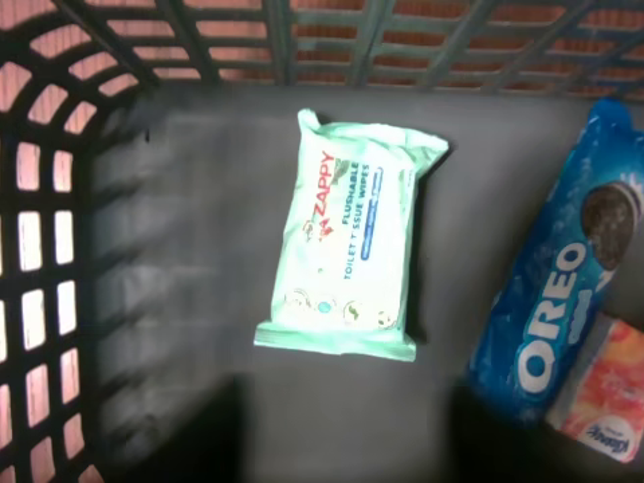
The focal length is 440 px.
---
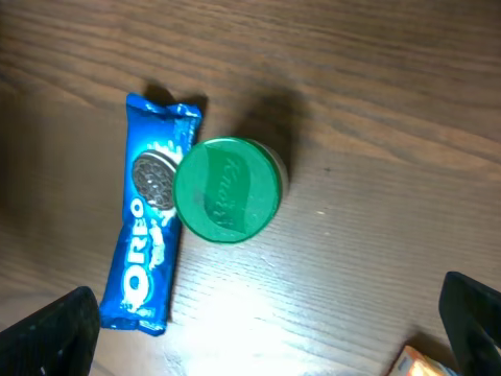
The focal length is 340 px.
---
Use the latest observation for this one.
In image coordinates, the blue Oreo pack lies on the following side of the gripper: left.
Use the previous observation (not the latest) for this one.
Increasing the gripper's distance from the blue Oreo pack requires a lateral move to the left.
